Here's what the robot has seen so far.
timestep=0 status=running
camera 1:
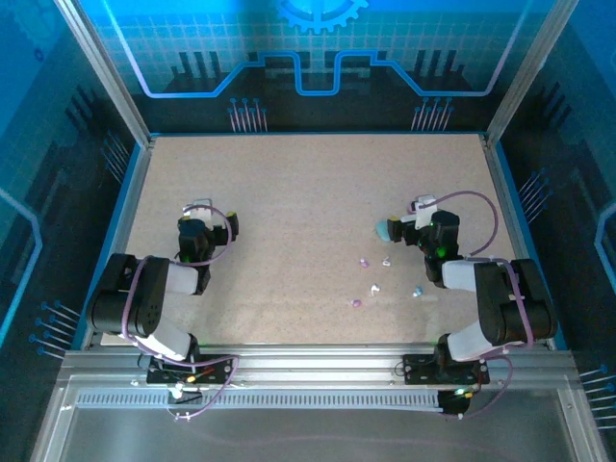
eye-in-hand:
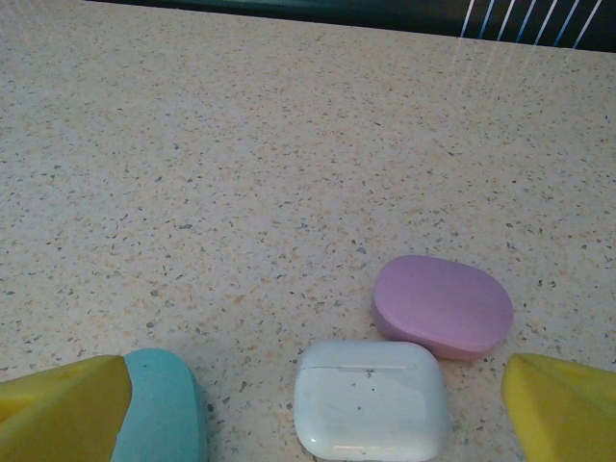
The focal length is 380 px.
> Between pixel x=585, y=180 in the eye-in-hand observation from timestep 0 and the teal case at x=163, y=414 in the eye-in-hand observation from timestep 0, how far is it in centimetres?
A string stretched from the teal case at x=163, y=414 in the eye-in-hand observation from timestep 0 to pixel x=585, y=180 in the eye-in-hand observation from timestep 0 would measure 27.7 centimeters.
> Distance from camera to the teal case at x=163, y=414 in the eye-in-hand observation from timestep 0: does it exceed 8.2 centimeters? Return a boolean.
True
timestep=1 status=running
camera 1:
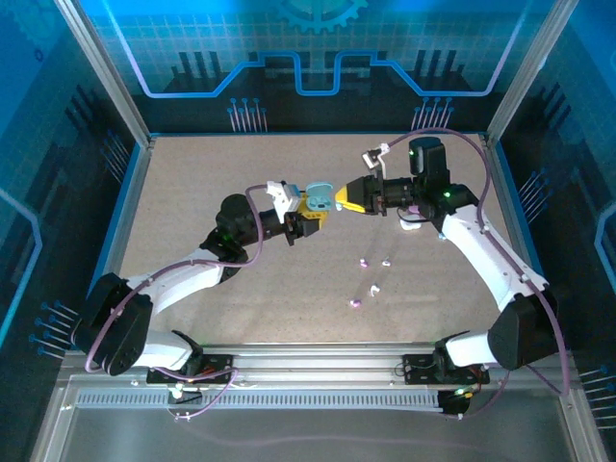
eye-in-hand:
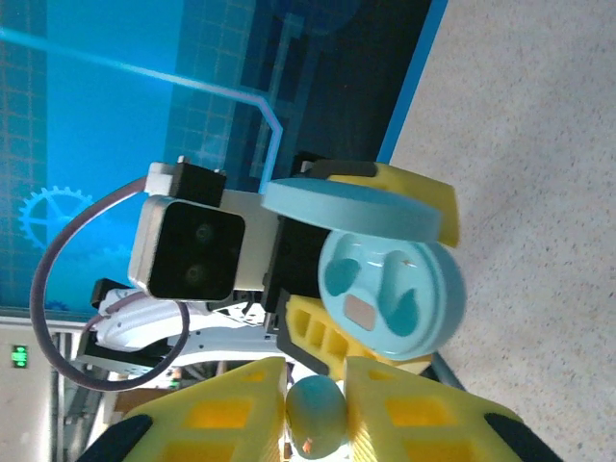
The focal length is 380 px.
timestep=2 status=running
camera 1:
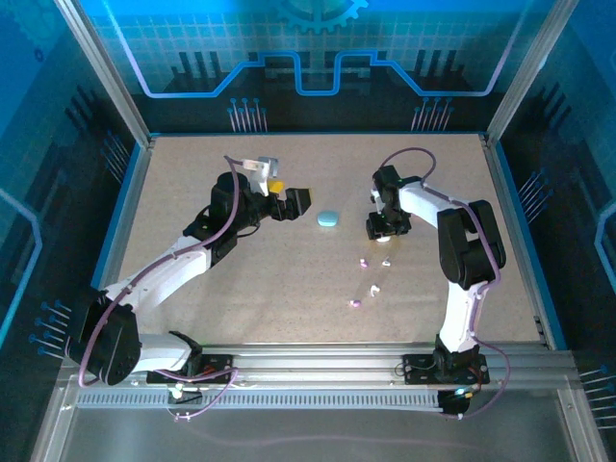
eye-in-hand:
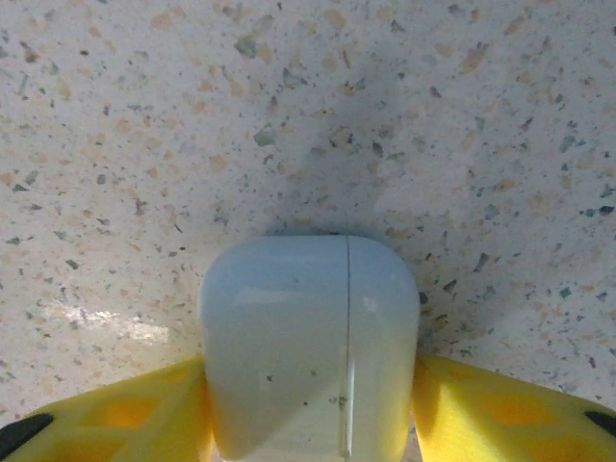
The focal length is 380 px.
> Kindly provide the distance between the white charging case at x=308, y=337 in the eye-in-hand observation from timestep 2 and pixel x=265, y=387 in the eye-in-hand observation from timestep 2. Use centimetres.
The distance of the white charging case at x=308, y=337 in the eye-in-hand observation from timestep 2 from pixel x=265, y=387 in the eye-in-hand observation from timestep 2 is about 1.4 centimeters.
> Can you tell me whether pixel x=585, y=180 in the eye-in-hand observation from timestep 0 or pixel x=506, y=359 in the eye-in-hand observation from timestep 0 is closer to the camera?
Of pixel x=585, y=180 in the eye-in-hand observation from timestep 0 and pixel x=506, y=359 in the eye-in-hand observation from timestep 0, the one in front from the camera's view is pixel x=506, y=359 in the eye-in-hand observation from timestep 0.
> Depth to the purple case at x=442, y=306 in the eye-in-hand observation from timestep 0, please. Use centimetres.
The picture puts the purple case at x=442, y=306 in the eye-in-hand observation from timestep 0 at a depth of 16.0 centimeters.
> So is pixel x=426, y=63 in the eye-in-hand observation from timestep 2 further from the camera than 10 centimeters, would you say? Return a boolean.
False
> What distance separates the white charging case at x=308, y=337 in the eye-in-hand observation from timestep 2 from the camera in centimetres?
Seen from the camera, the white charging case at x=308, y=337 in the eye-in-hand observation from timestep 2 lies at a depth of 6.9 centimeters.
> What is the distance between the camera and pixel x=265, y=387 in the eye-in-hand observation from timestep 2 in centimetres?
In camera coordinates, pixel x=265, y=387 in the eye-in-hand observation from timestep 2 has a depth of 7.3 centimeters.
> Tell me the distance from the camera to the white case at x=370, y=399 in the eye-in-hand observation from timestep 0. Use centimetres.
Relative to the camera, the white case at x=370, y=399 in the eye-in-hand observation from timestep 0 sits at a depth of 14.0 centimeters.
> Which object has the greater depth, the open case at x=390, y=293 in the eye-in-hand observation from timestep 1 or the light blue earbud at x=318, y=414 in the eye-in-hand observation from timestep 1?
Between the open case at x=390, y=293 in the eye-in-hand observation from timestep 1 and the light blue earbud at x=318, y=414 in the eye-in-hand observation from timestep 1, the more distant from the lens is the open case.
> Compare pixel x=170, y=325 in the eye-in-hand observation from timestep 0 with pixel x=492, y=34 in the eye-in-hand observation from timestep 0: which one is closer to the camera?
When pixel x=170, y=325 in the eye-in-hand observation from timestep 0 and pixel x=492, y=34 in the eye-in-hand observation from timestep 0 are compared by distance to the camera, the closer is pixel x=170, y=325 in the eye-in-hand observation from timestep 0.
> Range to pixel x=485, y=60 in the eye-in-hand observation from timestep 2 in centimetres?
Pixel x=485, y=60 in the eye-in-hand observation from timestep 2 lies at roughly 7.2 centimeters from the camera.
